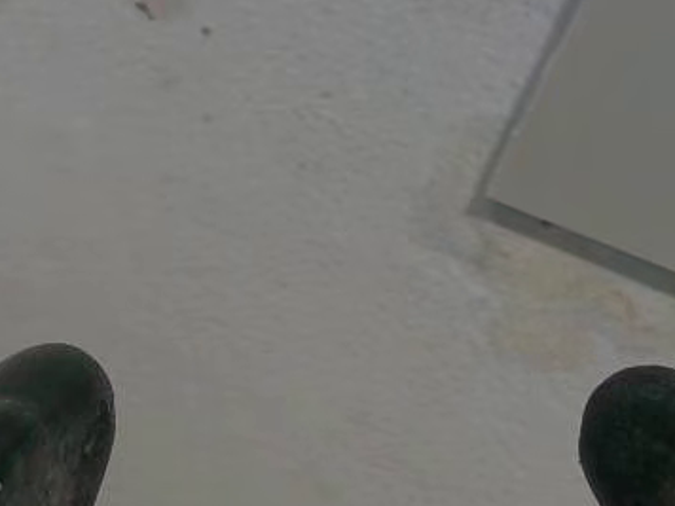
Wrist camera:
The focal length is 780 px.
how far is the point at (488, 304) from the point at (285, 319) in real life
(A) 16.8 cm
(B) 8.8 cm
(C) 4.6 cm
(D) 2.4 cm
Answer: (B) 8.8 cm
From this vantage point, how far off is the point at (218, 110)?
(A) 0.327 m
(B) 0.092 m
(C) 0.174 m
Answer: (A) 0.327 m
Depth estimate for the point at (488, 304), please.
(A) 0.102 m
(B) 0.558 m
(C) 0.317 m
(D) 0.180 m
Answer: (C) 0.317 m
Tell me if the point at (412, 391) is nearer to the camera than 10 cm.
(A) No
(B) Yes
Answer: (A) No
